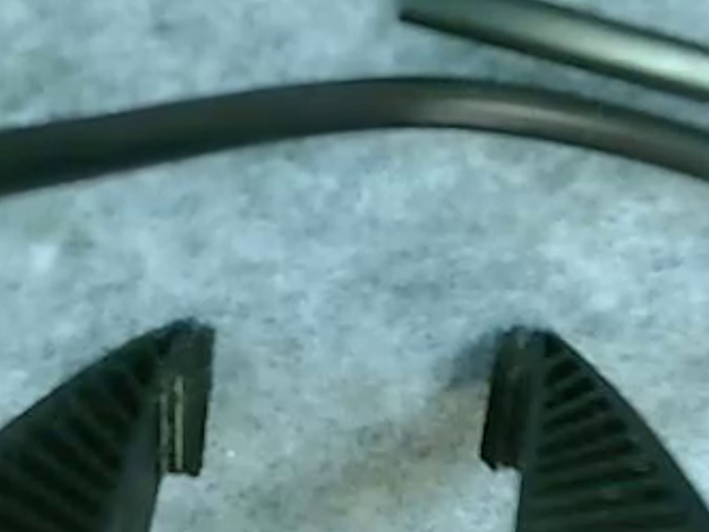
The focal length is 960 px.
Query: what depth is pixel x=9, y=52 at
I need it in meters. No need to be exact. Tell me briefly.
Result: Along the camera's viewing axis, pixel x=9, y=52 is 0.14 m out.
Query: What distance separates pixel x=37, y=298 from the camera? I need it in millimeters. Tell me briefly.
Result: Relative to the camera, pixel x=37, y=298 sits at a depth of 164 mm.
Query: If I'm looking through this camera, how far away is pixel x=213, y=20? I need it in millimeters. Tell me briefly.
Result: Pixel x=213, y=20 sits 142 mm from the camera.
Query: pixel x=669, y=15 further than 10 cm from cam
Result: Yes
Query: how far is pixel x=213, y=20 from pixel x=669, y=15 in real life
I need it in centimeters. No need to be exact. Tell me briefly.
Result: From pixel x=669, y=15 to pixel x=213, y=20 it is 7 cm.
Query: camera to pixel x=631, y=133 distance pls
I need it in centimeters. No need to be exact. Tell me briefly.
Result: In this image, the depth of pixel x=631, y=133 is roughly 15 cm.
